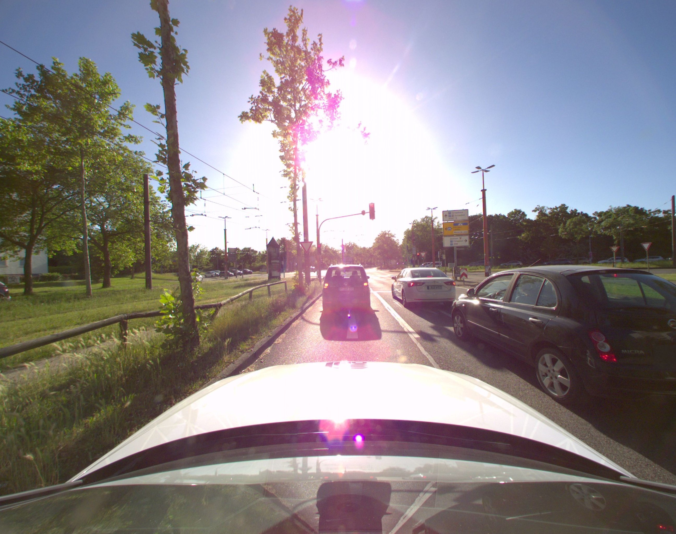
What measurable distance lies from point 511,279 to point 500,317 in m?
0.59

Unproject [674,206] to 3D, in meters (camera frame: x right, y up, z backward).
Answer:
(39.62, 6.92, -30.20)

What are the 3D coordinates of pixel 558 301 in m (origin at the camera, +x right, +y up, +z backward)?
(2.47, -0.40, -2.89)

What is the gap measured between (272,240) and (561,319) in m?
30.6

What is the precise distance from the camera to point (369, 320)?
710 cm

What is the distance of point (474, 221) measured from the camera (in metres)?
64.7

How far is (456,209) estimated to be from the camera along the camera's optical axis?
22783mm

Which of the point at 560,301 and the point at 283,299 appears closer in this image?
the point at 560,301

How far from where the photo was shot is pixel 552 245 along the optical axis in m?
57.3

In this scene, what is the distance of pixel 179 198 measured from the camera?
4.14 metres

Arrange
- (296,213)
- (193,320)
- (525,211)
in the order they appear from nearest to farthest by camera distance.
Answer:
(193,320) → (296,213) → (525,211)

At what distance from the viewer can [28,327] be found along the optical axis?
21.5 ft

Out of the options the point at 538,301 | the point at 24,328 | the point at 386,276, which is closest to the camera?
the point at 538,301

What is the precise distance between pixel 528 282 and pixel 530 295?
0.61 ft

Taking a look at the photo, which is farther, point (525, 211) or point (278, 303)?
point (525, 211)

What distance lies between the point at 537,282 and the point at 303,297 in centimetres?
895

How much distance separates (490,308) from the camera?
407cm

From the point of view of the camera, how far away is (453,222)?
22622 mm

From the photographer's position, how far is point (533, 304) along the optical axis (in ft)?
12.0

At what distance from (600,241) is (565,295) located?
7688cm

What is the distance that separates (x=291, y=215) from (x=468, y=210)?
16681 millimetres

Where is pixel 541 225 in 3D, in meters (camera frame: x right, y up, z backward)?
(48.81, 9.81, -62.26)
